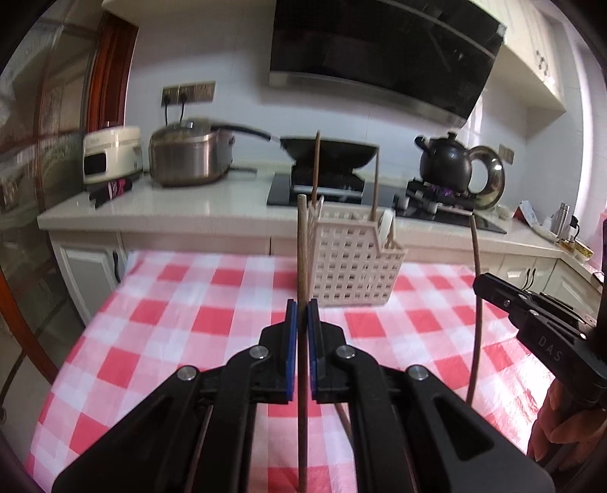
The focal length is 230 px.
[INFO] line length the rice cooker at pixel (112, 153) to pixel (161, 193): 31.2 centimetres
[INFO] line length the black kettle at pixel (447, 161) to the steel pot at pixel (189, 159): 80.6 centimetres
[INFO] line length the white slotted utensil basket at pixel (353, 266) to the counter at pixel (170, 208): 39.3 centimetres
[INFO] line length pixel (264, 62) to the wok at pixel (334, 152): 59.6 centimetres
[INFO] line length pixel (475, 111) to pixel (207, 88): 134.7 centimetres
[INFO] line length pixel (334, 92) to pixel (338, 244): 77.3 centimetres
